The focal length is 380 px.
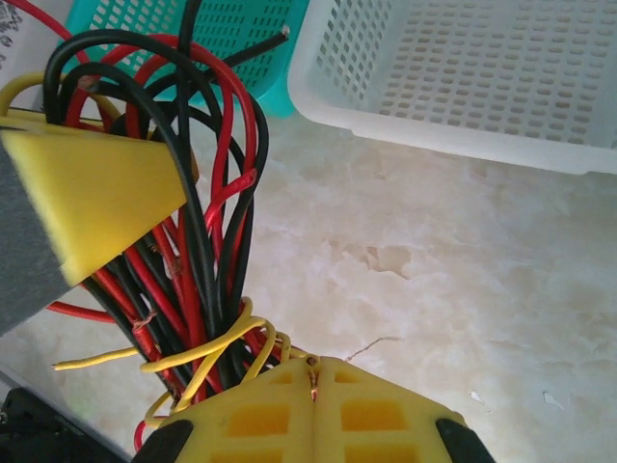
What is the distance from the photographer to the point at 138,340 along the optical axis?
112 mm

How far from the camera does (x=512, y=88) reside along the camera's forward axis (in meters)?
0.32

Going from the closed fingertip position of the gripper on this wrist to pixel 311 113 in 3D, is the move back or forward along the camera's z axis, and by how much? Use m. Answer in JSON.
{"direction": "forward", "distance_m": 0.178}

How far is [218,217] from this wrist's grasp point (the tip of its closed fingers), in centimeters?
5.1

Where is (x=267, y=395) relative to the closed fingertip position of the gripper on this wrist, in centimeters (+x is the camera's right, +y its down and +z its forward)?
(-0.8, -0.5, -2.2)

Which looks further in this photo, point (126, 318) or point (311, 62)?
point (311, 62)

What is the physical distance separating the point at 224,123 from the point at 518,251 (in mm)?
280

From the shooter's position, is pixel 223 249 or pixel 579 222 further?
pixel 579 222

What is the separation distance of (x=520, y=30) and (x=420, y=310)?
0.26 meters

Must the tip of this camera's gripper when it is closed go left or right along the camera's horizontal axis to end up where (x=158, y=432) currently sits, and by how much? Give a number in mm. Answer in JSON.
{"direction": "left", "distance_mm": 25}

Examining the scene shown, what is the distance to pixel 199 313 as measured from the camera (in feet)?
0.36

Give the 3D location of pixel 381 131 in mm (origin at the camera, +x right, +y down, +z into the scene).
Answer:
(48, -69, 251)

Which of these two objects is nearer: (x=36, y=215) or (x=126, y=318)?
(x=36, y=215)

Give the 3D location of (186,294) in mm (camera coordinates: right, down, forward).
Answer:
(-35, 17, 108)

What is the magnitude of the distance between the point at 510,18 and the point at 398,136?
0.639ft

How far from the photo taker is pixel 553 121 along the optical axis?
30.7 centimetres

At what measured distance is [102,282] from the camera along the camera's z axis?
10.9cm

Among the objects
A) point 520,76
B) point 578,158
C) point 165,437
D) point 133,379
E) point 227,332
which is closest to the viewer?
point 165,437

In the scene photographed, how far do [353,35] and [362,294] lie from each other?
22.6cm

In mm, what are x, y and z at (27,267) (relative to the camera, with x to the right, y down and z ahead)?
(-61, 7, 81)

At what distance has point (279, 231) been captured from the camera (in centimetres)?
37.9

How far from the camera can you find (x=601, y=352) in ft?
0.90

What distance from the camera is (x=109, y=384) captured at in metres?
0.41

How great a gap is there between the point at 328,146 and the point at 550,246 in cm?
21.4

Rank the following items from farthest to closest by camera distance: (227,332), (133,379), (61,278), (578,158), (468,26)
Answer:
(133,379)
(468,26)
(578,158)
(227,332)
(61,278)

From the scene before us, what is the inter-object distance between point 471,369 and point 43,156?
316 millimetres

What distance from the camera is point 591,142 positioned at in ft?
0.97
